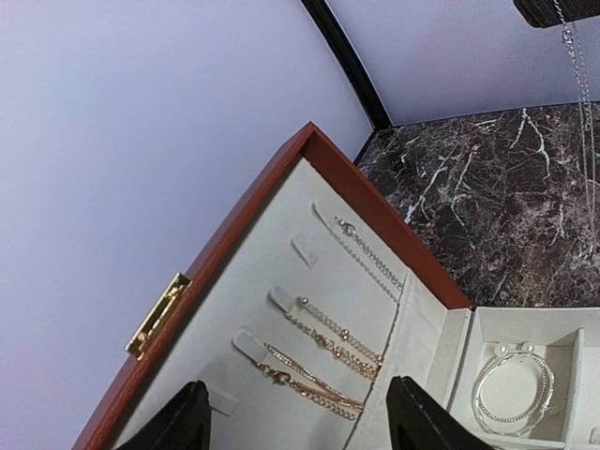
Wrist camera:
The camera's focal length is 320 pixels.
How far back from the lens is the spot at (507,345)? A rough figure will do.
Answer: 207 mm.
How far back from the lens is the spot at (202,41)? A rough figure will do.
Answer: 389 mm.
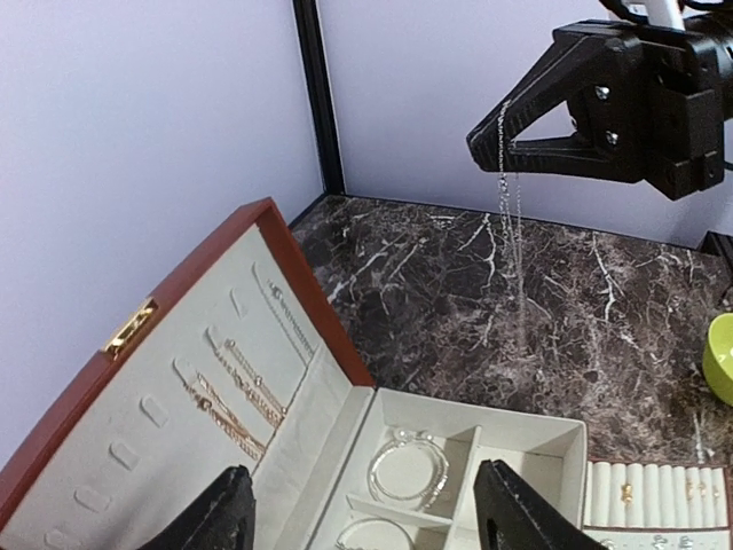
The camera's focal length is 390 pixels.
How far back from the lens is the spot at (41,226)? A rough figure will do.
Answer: 299 mm.
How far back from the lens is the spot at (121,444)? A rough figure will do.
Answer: 141 mm.
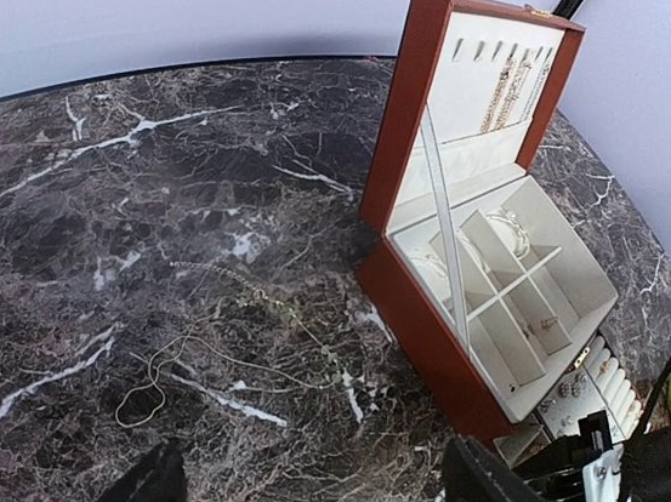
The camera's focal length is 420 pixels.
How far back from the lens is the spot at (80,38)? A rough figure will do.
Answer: 339 mm.
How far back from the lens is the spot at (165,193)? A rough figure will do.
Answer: 327 mm.
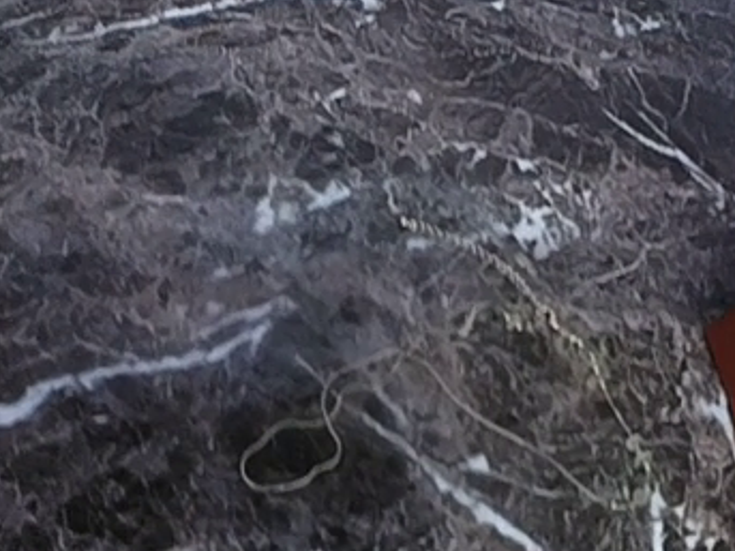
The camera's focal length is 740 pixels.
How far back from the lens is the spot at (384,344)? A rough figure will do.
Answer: 280 mm.
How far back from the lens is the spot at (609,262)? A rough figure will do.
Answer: 321 mm.
